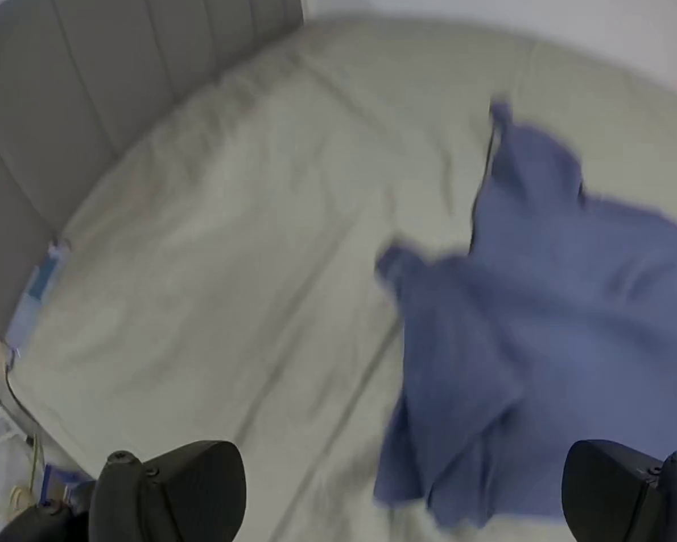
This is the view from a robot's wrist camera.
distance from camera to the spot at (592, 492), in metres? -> In this image, the depth of the spot at (592, 492) is roughly 0.053 m.
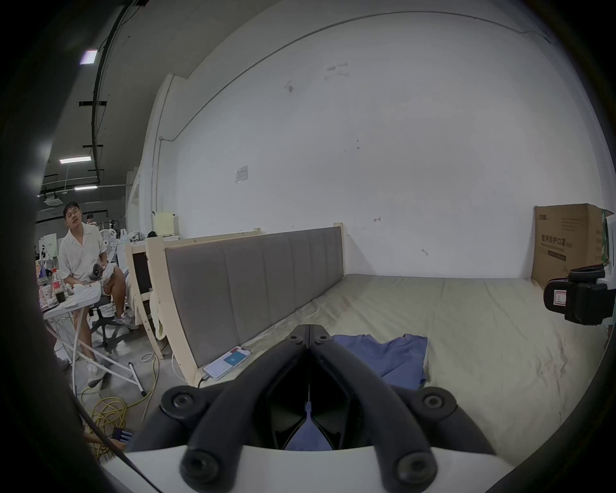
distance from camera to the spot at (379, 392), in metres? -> In this image, the depth of the spot at (379, 392) is roughly 0.048 m.
